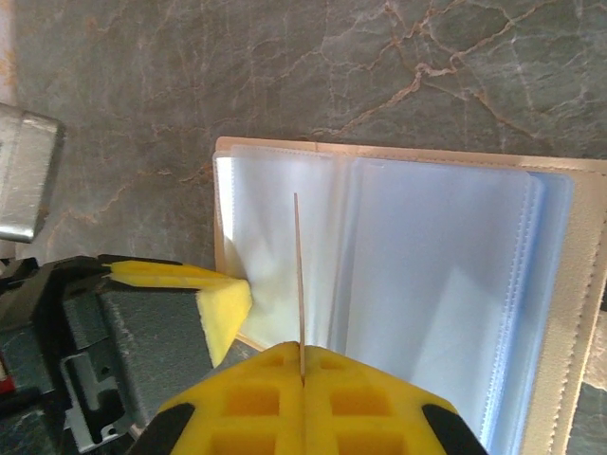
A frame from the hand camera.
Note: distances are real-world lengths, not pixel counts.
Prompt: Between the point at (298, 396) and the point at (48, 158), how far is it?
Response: 4.4 inches

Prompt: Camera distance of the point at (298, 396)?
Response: 2.6 inches

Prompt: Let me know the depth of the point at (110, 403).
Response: 5.6 inches

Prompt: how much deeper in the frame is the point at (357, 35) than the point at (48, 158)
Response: 1.0 inches

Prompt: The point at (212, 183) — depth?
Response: 8.0 inches

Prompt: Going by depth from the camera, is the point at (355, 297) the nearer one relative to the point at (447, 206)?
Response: nope

